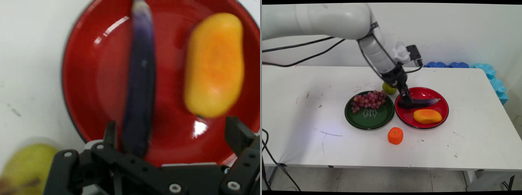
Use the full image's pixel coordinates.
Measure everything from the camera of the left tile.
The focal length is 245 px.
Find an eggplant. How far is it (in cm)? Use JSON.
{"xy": [139, 93], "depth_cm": 29.2}
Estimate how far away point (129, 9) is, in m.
0.297
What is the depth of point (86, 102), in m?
0.298
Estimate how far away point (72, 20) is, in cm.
32.2
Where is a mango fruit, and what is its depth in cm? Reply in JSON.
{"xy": [213, 65], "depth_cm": 24.5}
